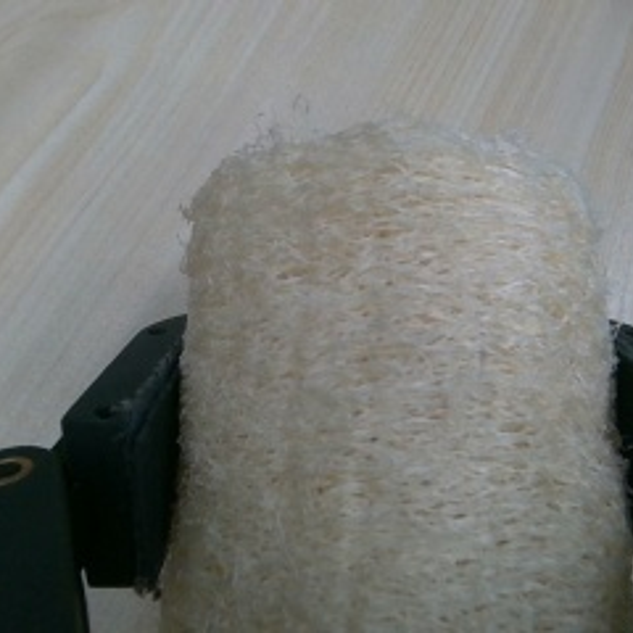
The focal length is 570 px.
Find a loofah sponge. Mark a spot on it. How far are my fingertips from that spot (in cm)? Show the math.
Where the fingertips would meet: pixel (386, 354), depth ≈ 11.4 cm
Loofah sponge: pixel (402, 499), depth ≈ 5.0 cm
Forward = object depth − fingertip depth = 5.0 − 11.4 = -6.4 cm
Right of the fingertips ≈ -0.4 cm
Down from the fingertips ≈ 0.9 cm
Distance = √(forward² + right² + down²) = √((-6.4)² + (-0.4)² + 0.9²) = 6.5 cm
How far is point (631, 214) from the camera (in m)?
0.146
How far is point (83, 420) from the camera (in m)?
0.064
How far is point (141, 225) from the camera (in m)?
0.136
